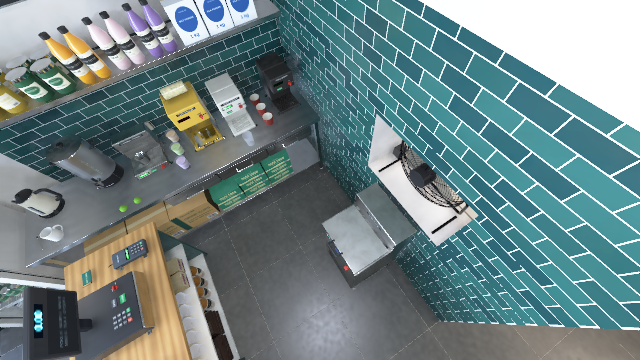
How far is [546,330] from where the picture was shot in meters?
2.070

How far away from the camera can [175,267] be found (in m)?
1.973

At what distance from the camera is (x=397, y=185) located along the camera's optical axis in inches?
68.72

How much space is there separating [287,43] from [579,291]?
223.1cm

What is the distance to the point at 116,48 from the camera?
1.390 metres

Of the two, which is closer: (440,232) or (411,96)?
(411,96)

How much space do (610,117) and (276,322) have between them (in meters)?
2.442

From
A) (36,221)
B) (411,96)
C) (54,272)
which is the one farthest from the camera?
(54,272)

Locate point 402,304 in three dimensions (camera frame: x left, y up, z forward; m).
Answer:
(-0.740, -1.117, 2.240)

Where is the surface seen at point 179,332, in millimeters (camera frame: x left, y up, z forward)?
(826, -896, 1467)

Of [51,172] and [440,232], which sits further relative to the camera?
[51,172]

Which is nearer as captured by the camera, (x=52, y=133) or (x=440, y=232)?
(x=440, y=232)

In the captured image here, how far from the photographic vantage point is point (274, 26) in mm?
2025

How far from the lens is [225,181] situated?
246.4 cm

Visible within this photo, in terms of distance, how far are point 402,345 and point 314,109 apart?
217.3cm

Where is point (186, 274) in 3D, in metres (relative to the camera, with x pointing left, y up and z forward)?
(1.089, -0.771, 2.037)

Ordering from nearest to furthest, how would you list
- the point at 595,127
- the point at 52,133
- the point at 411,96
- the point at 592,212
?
the point at 595,127 → the point at 592,212 → the point at 411,96 → the point at 52,133

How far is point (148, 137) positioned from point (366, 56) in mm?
1776

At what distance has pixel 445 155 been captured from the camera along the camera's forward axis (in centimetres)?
105.7

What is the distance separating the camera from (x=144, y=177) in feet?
6.633

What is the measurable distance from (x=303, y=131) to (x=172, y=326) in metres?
1.668

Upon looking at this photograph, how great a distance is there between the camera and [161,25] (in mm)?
1408

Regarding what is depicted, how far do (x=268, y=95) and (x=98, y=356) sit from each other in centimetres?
209.8
